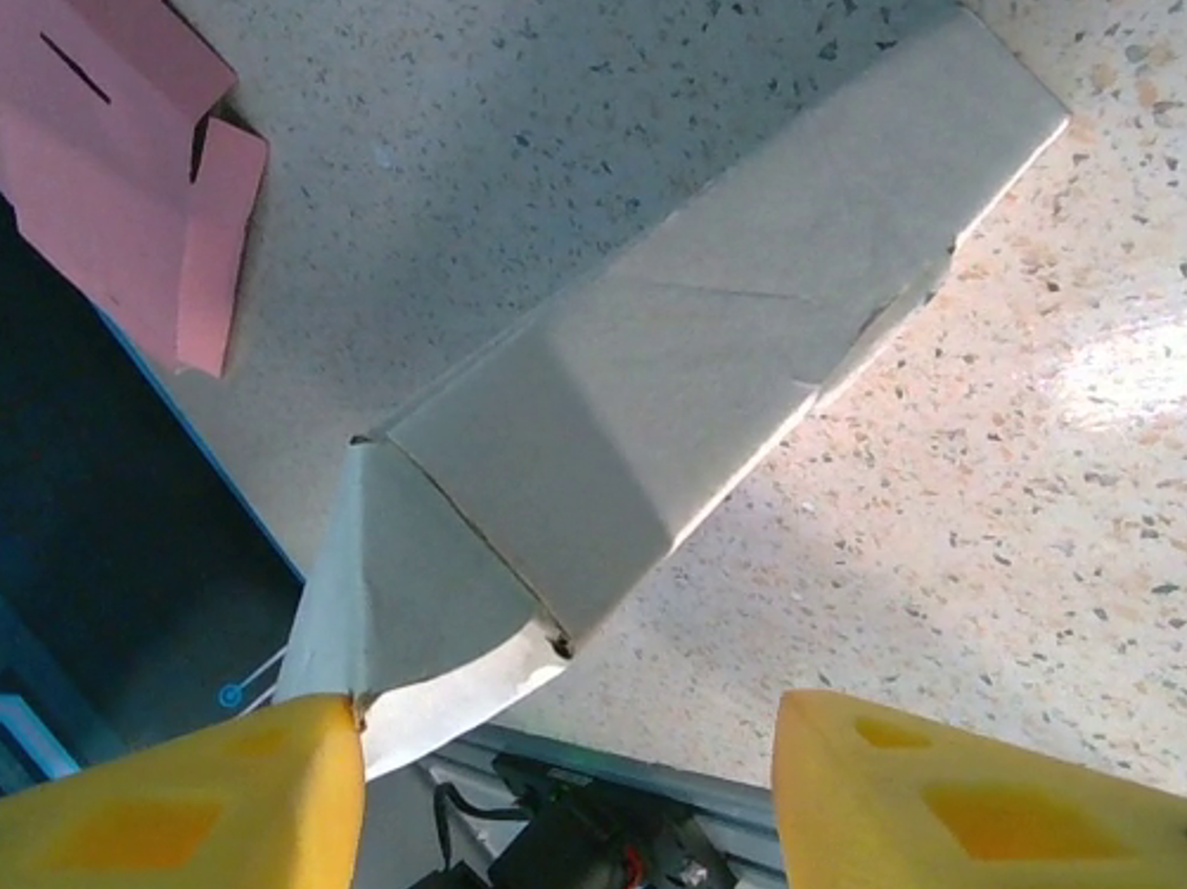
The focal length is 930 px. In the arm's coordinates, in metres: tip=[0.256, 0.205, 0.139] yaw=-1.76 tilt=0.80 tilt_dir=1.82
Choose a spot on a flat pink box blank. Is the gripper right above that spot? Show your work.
Flat pink box blank: at (55, 74)
Where the gripper would land: (1074, 205)
Gap right in the image: about -0.377 m
Gap up in the image: about -0.080 m (measured parallel to the ground, though from here the point appears above the landing spot)
Image right, in the arm's axes = (cos(yaw), sin(yaw)) = (cos(-1.76), sin(-1.76)) = (-0.188, -0.982)
Image up, in the arm's axes = (-sin(yaw), cos(yaw)) = (0.982, -0.188)
Move = gap right * image right + gap up * image up = -0.377 * (-0.188, -0.982) + (-0.080) * (0.982, -0.188) = (-0.008, 0.385) m
Goal = tip + move = (0.256, 0.205) + (-0.008, 0.385) = (0.248, 0.590) m
Distance to move = sqrt((-0.008)^2 + 0.385^2) = 0.385 m
Lined up (within 0.02 m)? 0.385 >= 0.02, so no
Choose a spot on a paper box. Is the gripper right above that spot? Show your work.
Paper box: at (695, 337)
Where the gripper would land: (1074, 205)
Gap right in the image: about -0.019 m
Gap up in the image: about 0.014 m (measured parallel to the ground, though from here the point appears below the landing spot)
Image right, in the arm's axes = (cos(yaw), sin(yaw)) = (cos(-1.76), sin(-1.76)) = (-0.188, -0.982)
Image up, in the arm's axes = (-sin(yaw), cos(yaw)) = (0.982, -0.188)
Move = gap right * image right + gap up * image up = -0.019 * (-0.188, -0.982) + 0.014 * (0.982, -0.188) = (0.017, 0.016) m
Goal = tip + move = (0.256, 0.205) + (0.017, 0.016) = (0.273, 0.221) m
Distance to move = sqrt(0.017^2 + 0.016^2) = 0.023 m
Lined up (within 0.02 m)? 0.023 >= 0.02, so no
